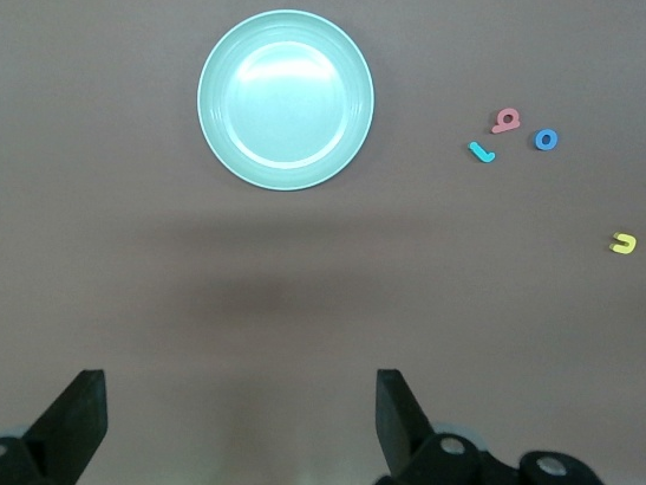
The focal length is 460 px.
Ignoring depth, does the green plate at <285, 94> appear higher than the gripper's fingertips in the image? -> Yes.
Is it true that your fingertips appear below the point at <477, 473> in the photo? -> No.
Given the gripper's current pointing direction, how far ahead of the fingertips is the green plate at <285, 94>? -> 0.380 metres.
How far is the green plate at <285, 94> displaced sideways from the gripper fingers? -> Close to 0.025 metres to the right.
